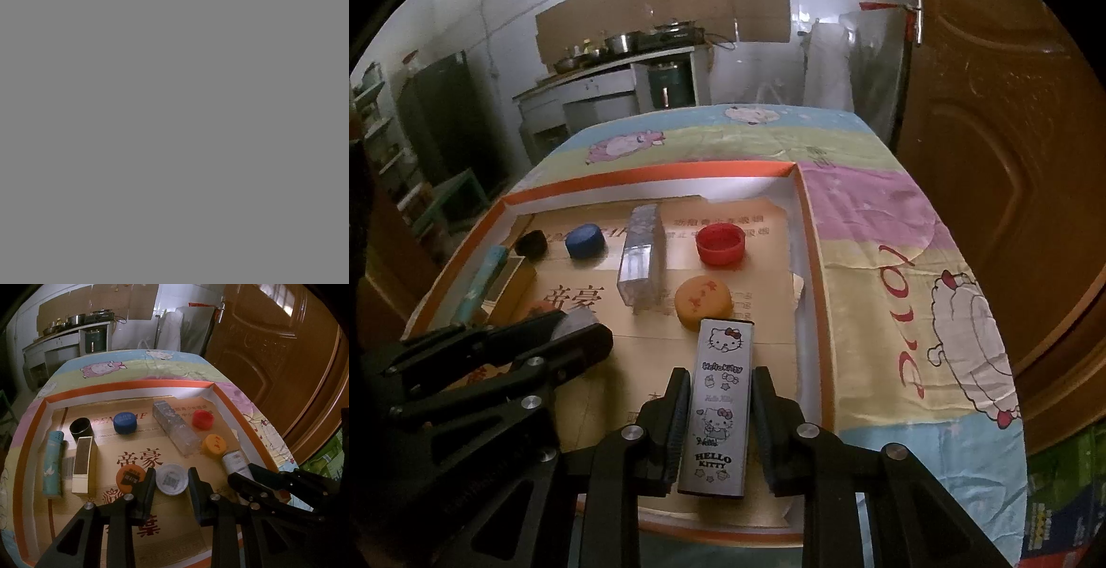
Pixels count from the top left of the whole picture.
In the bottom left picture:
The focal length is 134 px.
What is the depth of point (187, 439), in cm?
14.2
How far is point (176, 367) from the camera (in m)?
0.33
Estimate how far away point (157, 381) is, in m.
0.20
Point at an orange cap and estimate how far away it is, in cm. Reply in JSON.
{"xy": [130, 476], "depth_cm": 11.1}
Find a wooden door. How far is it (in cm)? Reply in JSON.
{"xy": [272, 349], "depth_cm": 37.2}
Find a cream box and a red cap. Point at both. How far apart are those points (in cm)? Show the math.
Cream box: pixel (81, 464), depth ≈ 10.1 cm
Red cap: pixel (203, 419), depth ≈ 18.0 cm
Difference in the image plane ≈ 13.5 cm
Depth difference = 18.0 - 10.1 = 7.9 cm
Distance = √(difference in the image plane² + depth difference²) = √(13.5² + 7.9²) = 15.6 cm
